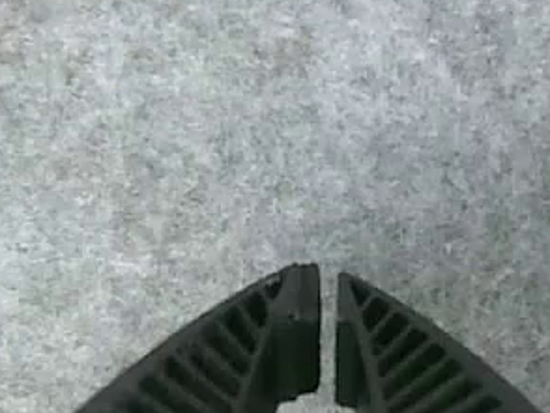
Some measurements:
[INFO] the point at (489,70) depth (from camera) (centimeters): 14.6
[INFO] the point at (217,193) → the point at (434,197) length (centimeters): 3.8
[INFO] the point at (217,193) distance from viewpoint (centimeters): 15.2
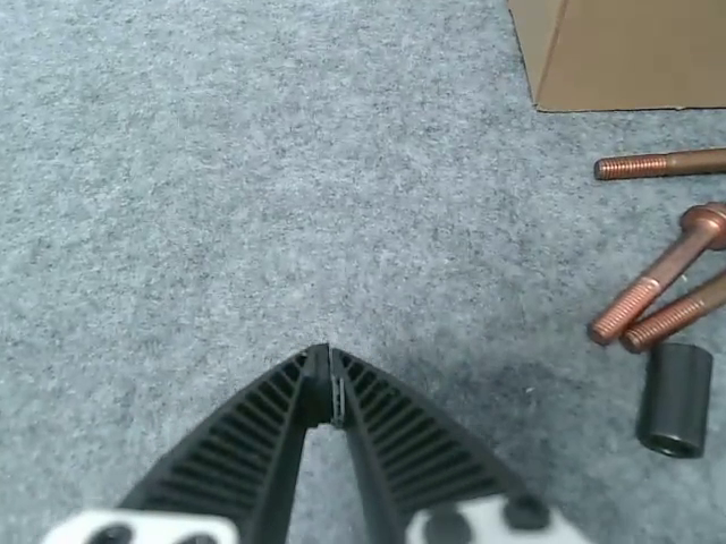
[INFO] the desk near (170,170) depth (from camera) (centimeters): 24.1
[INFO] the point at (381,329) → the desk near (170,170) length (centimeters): 12.8
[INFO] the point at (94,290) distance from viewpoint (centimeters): 21.0
